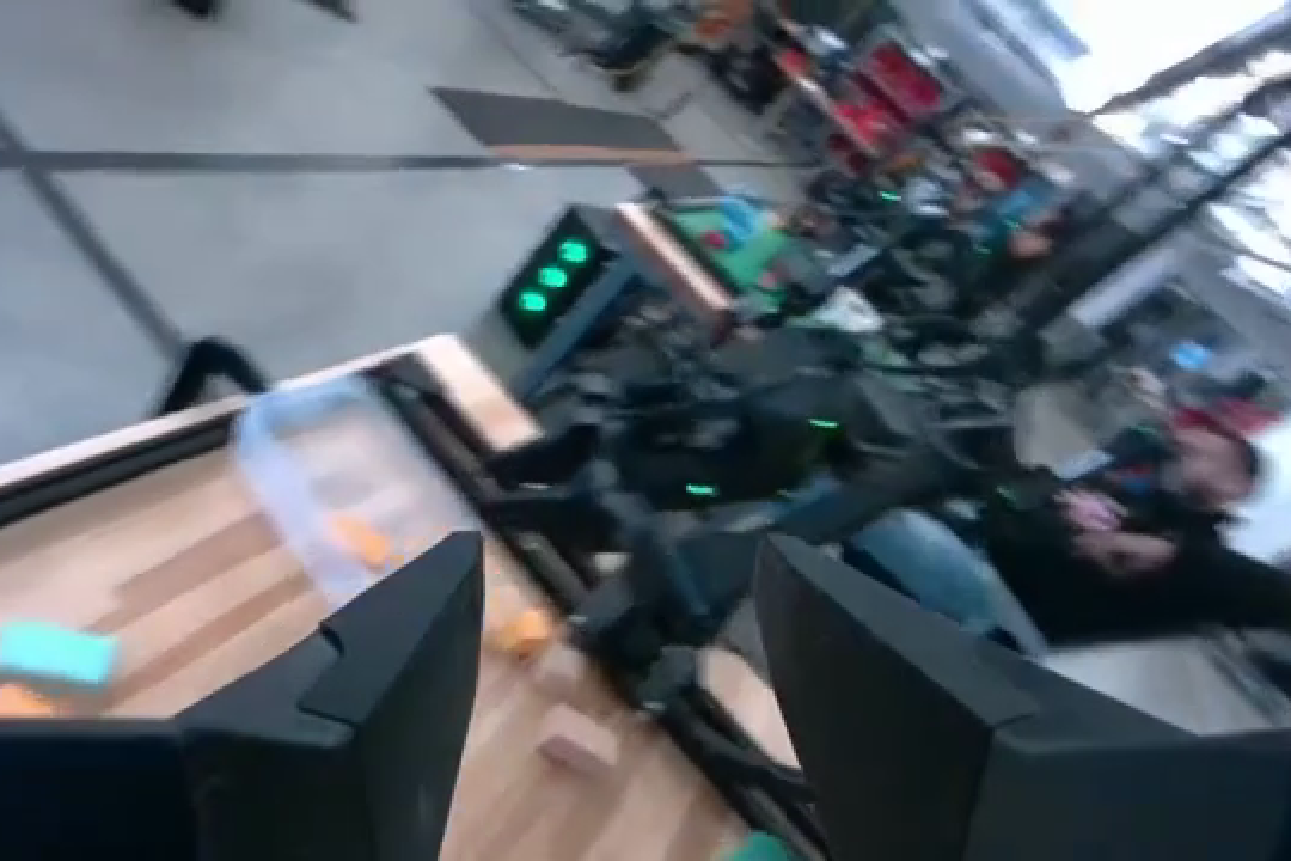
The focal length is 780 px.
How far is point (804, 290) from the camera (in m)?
1.937
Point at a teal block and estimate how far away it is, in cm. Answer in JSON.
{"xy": [44, 654], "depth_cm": 45.5}
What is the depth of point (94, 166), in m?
2.054
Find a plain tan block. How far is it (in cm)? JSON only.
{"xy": [582, 745], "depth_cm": 64.2}
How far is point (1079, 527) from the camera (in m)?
1.659
